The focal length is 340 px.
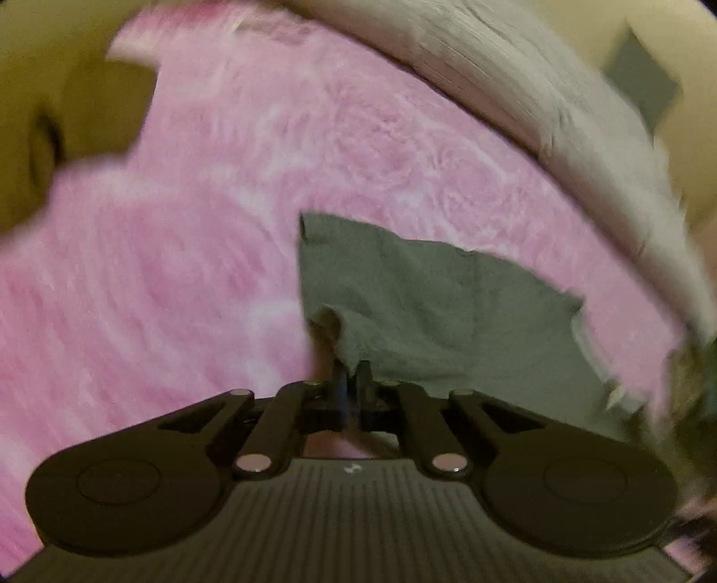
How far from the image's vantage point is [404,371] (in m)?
0.202

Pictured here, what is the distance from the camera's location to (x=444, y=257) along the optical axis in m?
0.261

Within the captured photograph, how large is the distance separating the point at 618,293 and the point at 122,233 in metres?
0.614

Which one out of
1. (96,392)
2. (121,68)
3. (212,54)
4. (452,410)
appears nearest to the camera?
(452,410)

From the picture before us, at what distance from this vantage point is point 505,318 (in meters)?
0.260

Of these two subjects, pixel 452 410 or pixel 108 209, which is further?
pixel 108 209

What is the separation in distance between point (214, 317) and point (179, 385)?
0.138 ft

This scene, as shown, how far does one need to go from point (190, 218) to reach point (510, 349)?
25.6 cm

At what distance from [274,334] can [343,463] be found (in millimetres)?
124

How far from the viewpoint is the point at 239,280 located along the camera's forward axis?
188mm

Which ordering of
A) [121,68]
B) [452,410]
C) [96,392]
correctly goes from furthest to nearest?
[121,68] > [96,392] > [452,410]

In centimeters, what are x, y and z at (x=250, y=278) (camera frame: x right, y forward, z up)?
(-5.9, 19.1, 1.2)

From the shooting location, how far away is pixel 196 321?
0.167 m

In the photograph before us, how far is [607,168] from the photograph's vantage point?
417mm

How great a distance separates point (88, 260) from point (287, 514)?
18.5 cm

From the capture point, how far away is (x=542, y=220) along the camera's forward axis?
37.7 cm

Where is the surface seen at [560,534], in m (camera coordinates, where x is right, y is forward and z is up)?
(0.036, 0.039, -0.041)

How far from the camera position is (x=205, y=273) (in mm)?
181

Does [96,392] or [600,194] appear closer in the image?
[96,392]

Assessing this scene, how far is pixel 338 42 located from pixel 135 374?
51.0 cm

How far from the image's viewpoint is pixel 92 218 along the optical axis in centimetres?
16.3

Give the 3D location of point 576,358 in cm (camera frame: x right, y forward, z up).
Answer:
(22.9, 28.1, -6.0)

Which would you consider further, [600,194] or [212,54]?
[600,194]
